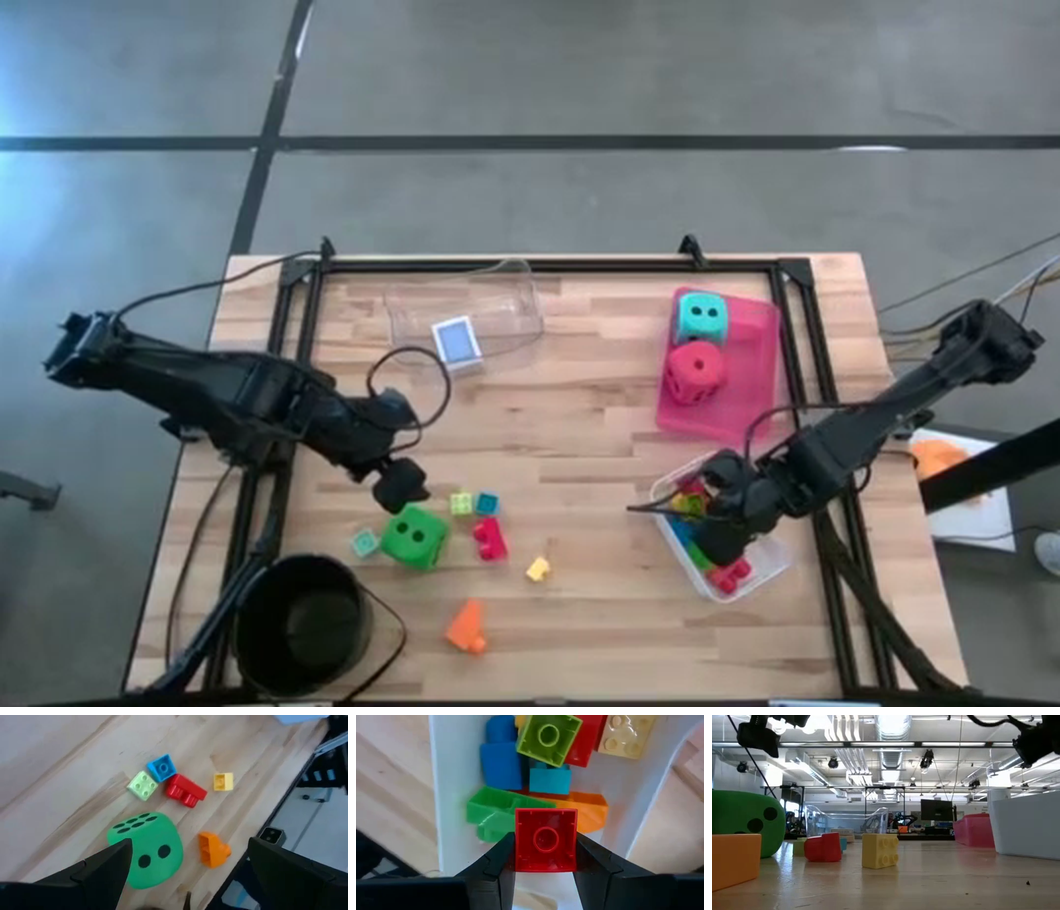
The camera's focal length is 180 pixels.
camera distance: the surface at column 224, row 724 less than the surface at column 60, row 757?
Answer: no
camera distance: the die located at column 146, row 848 less than the surface at column 187, row 765?
Answer: yes
camera distance: the surface at column 120, row 867 less than the surface at column 294, row 846?
Answer: yes
camera distance: the surface at column 248, row 824 less than the surface at column 316, row 807?
Answer: yes
Any idea how far the die located at column 146, row 848 is from the surface at column 224, row 724?
Answer: 28.2 centimeters
how far apart the surface at column 60, row 757 and the surface at column 120, row 867
Answer: 20.2 centimeters
